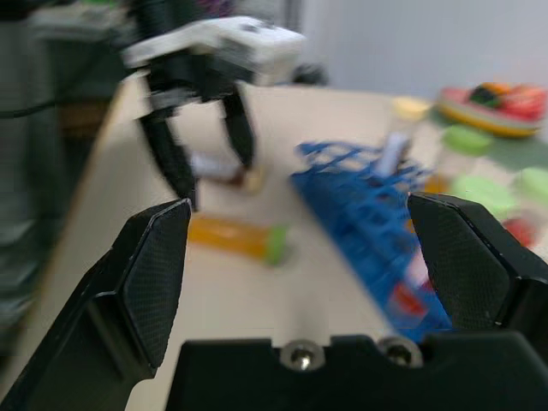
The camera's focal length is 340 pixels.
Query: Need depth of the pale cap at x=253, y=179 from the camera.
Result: About 0.377 m.
